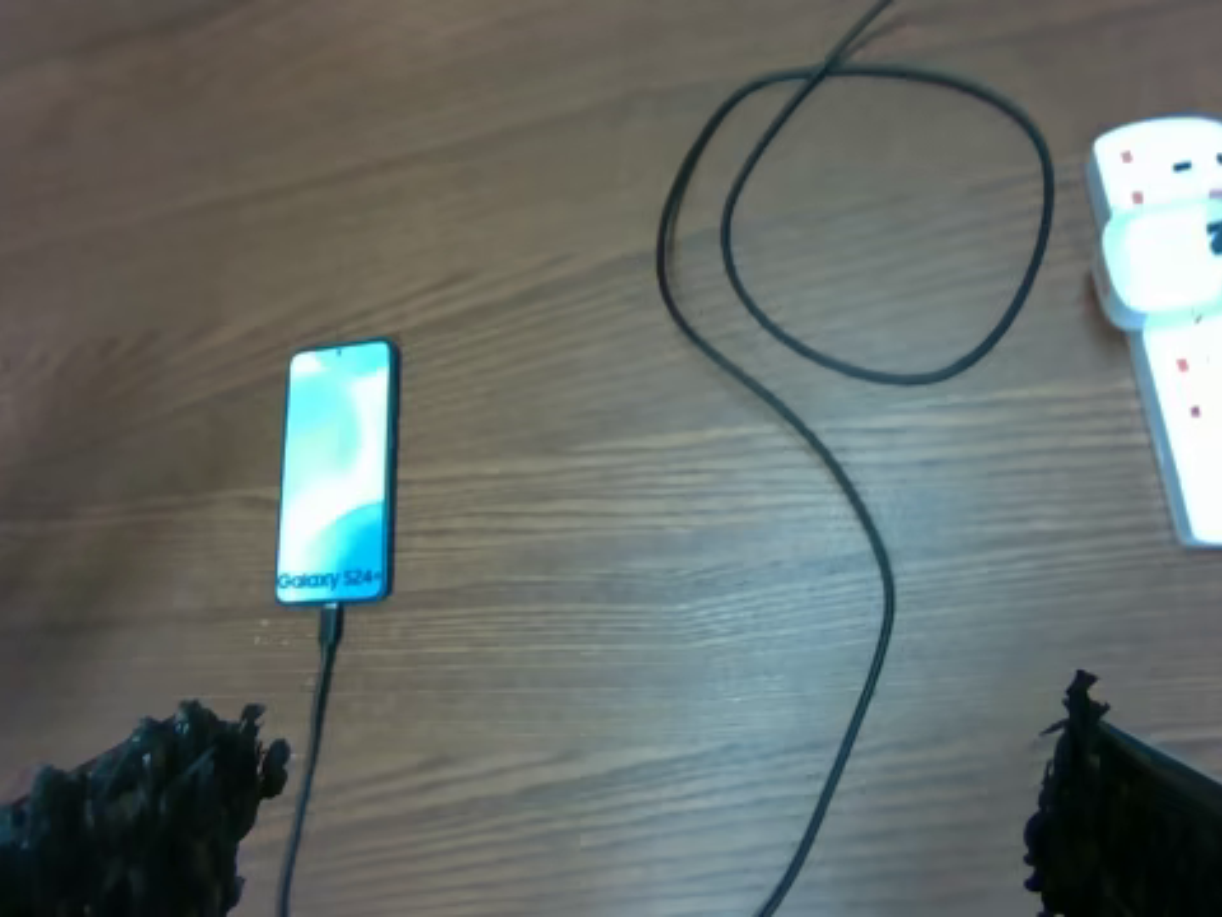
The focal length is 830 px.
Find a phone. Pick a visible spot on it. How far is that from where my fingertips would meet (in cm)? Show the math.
Where the fingertips would meet: pixel (652, 758), depth ≈ 9.5 cm
Phone: pixel (337, 505), depth ≈ 49.0 cm
Forward = object depth - fingertip depth = 49.0 - 9.5 = 39.5 cm
Right of the fingertips ≈ -18.8 cm
Down from the fingertips ≈ -0.5 cm
Total distance = √(forward² + right² + down²) = √(39.5² + (-18.8)² + (-0.5)²) = 43.7 cm
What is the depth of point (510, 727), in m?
0.44
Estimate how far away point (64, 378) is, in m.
0.58
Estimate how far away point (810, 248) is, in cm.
45.9
